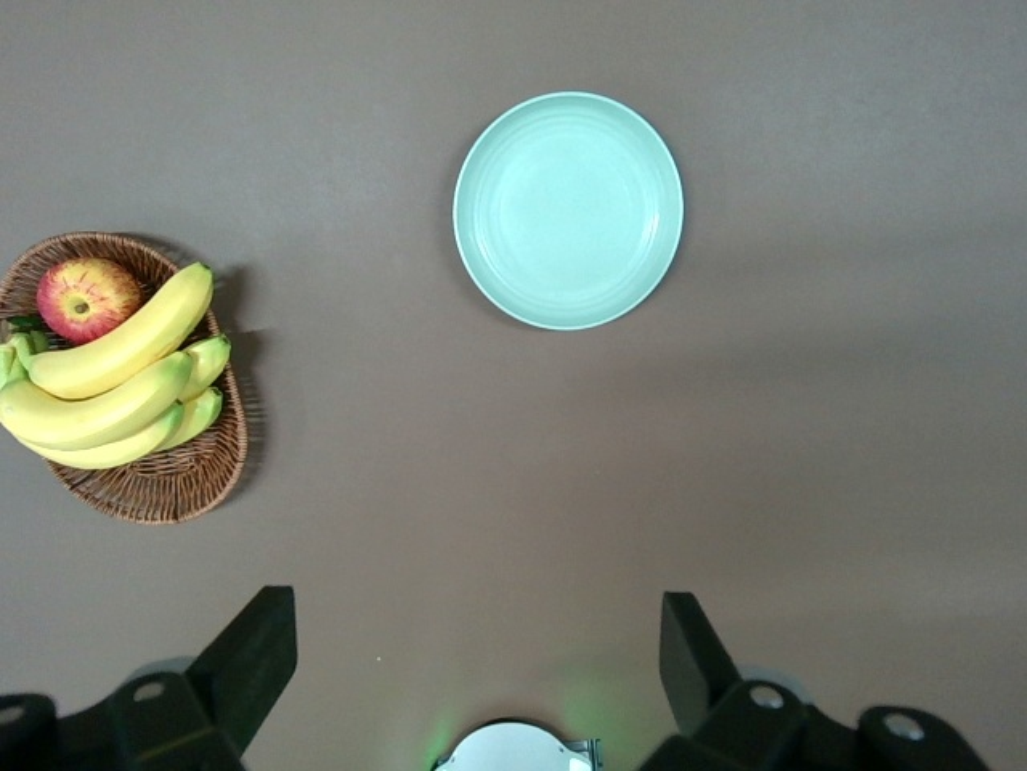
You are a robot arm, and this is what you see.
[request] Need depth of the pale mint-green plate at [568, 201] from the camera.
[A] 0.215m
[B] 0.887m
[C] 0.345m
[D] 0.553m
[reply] D
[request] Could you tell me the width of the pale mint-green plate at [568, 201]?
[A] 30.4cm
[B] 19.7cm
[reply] B
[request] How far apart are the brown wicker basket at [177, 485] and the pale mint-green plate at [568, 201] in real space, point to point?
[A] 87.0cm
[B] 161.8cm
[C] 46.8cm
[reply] C
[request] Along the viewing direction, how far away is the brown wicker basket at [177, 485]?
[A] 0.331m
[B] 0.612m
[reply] B
